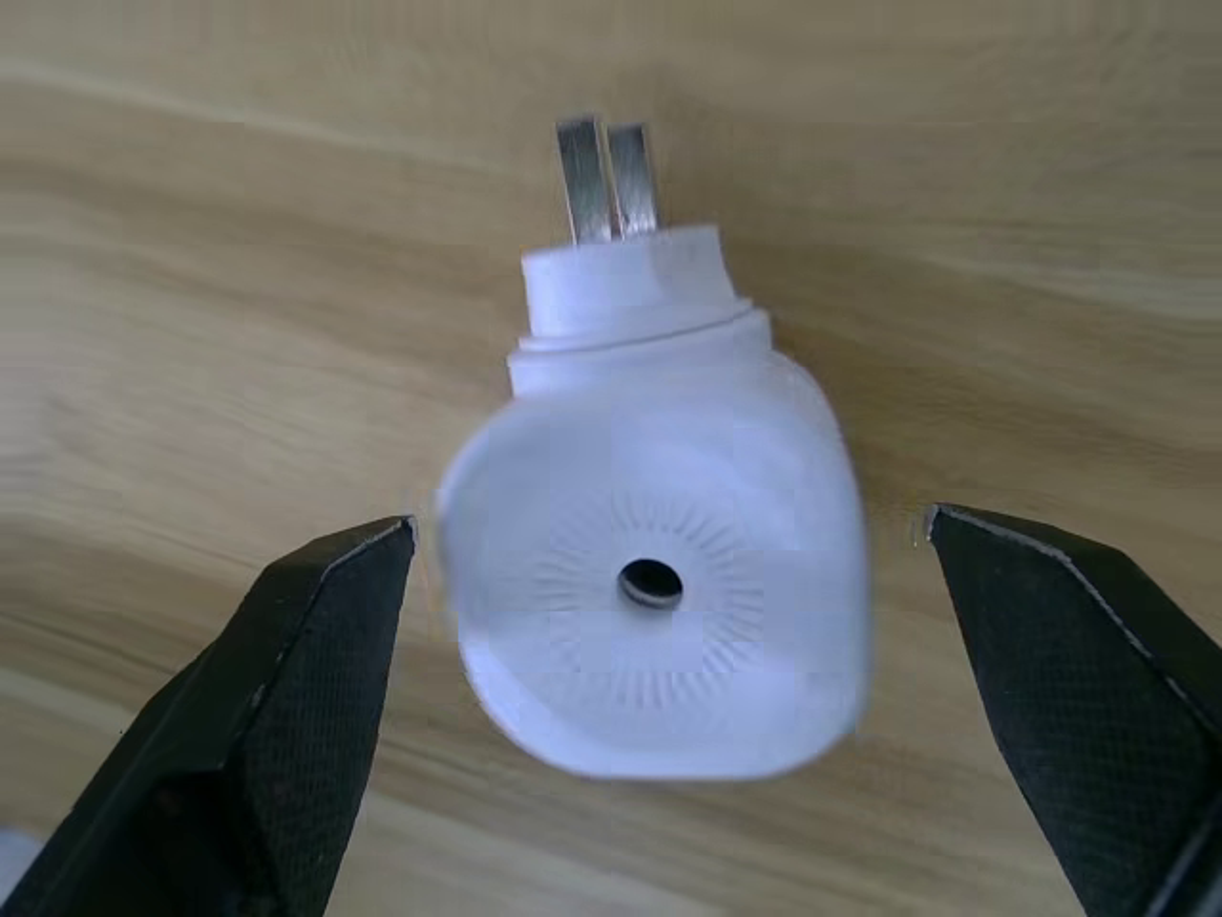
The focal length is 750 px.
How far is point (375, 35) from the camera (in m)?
0.112
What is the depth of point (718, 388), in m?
0.085
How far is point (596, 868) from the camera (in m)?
0.163
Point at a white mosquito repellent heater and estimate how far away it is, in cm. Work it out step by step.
Pixel: (655, 530)
Opposite edges: (639, 126), (660, 777)
Size in the image = sqrt((660 - 639)^2 + (777 - 126)^2) = 651 px
Actual size ≈ 8.4 cm
Depth = focal length * actual size / size in the image = 750 * 8.4 / 651 = 9.7 cm
